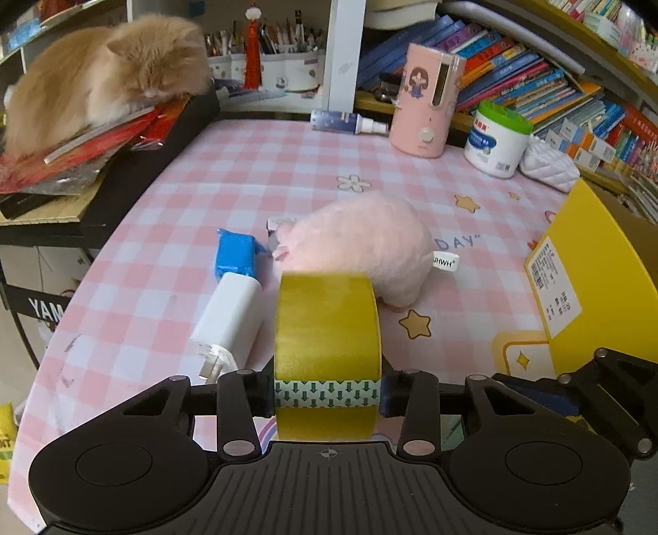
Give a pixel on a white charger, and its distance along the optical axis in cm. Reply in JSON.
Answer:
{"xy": [230, 321], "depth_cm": 16.6}

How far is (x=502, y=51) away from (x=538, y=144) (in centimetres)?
19.5

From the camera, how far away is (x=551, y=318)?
22.7cm

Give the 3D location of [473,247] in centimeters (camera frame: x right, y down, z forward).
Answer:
(14.8, -3.9, 29.4)

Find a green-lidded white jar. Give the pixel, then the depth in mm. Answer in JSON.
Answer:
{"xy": [496, 140], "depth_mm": 369}

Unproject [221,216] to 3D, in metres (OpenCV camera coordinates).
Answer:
(-0.109, -0.067, 0.288)

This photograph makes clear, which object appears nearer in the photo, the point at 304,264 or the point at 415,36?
the point at 304,264

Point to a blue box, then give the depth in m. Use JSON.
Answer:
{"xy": [237, 257], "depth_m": 0.222}

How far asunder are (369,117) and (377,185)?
204mm

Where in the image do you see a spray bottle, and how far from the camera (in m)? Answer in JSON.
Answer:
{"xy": [346, 122], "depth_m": 0.422}

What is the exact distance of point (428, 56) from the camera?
300 millimetres

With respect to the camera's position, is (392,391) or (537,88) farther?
(537,88)

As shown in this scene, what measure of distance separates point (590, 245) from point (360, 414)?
0.224m

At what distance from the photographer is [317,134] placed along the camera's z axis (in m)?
0.429

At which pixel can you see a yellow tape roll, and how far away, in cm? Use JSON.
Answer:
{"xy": [327, 329], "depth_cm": 12.1}

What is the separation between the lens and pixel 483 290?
0.258m

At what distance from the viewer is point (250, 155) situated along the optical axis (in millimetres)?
373

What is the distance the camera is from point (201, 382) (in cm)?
18.3

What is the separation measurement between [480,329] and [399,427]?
11.0cm

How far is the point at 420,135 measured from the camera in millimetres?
386

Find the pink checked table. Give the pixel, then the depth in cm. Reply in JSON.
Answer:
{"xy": [255, 173], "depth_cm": 34.4}

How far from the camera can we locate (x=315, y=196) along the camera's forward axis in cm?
32.2

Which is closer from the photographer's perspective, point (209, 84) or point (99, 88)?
point (99, 88)
